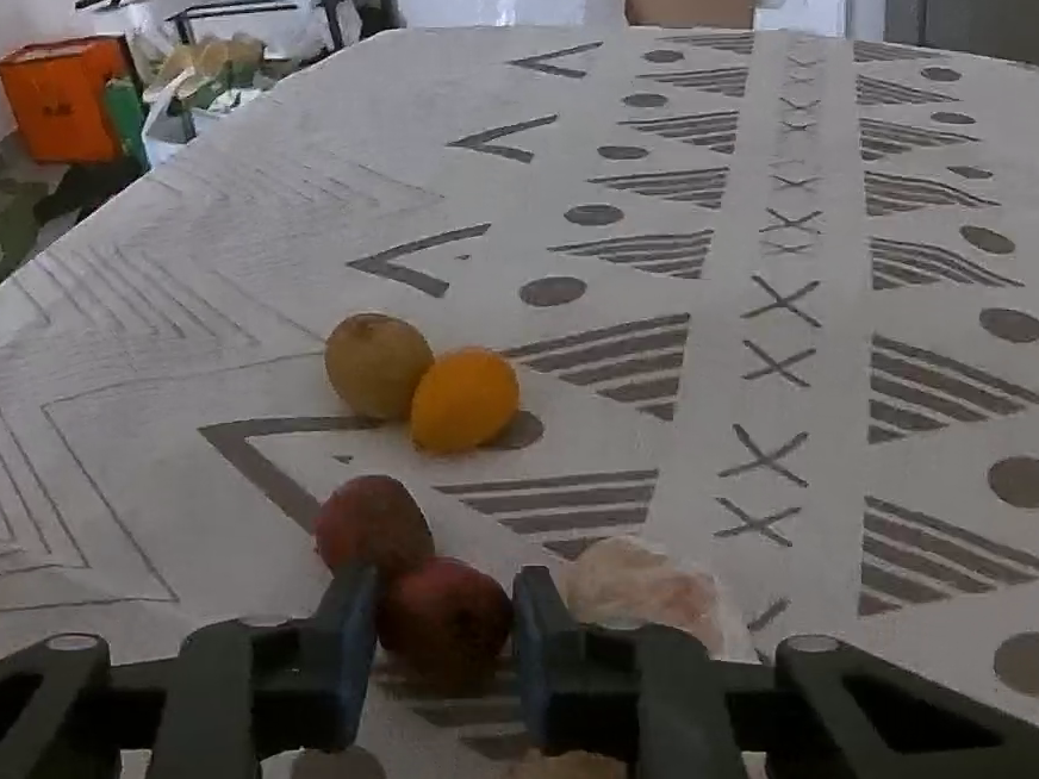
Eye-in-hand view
**Which statement about distance from the camera is false: the small dark red fruit at pixel <445, 621> is nearer or the brown kiwi is nearer?
[A] the small dark red fruit is nearer [B] the brown kiwi is nearer**
[B] the brown kiwi is nearer

**Making a collage where they overlap and the real depth order is kept, which of the small dark red fruit at pixel <445, 621> or the brown kiwi goes in front?
[A] the brown kiwi [B] the small dark red fruit**
[B] the small dark red fruit

**With scissors working up from the picture's bottom, which of the brown kiwi or the small dark red fruit at pixel <445, 621> do they reach first?
[A] the brown kiwi [B] the small dark red fruit**
[B] the small dark red fruit

**Scanning this photo from top to bottom, which do you reach first, the small dark red fruit at pixel <445, 621> or the brown kiwi?
[A] the small dark red fruit [B] the brown kiwi**
[B] the brown kiwi

